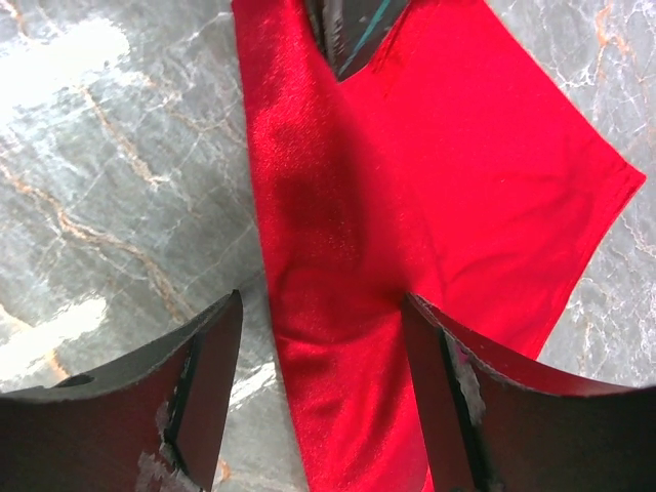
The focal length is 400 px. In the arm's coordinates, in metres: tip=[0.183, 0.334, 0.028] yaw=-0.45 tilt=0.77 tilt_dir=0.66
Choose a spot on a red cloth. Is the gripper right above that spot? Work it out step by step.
Red cloth: pixel (441, 174)
Going straight down, the gripper lands at: (310, 294)
Offset right in the image ≈ 0.063 m
Offset up in the image ≈ 0.046 m
Image right, in the arm's axes = (cos(yaw), sin(yaw)) = (cos(-0.45), sin(-0.45)) = (0.900, -0.435)
Image up, in the arm's axes = (-sin(yaw), cos(yaw)) = (0.435, 0.900)
Move = offset right * image right + offset up * image up = 0.063 * (0.900, -0.435) + 0.046 * (0.435, 0.900) = (0.077, 0.014) m
New position = tip + move = (0.183, 0.334) + (0.077, 0.014) = (0.260, 0.348) m
Distance to move = sqrt(0.077^2 + 0.014^2) = 0.078 m
Lined up (within 0.02 m)? 0.078 >= 0.02, so no
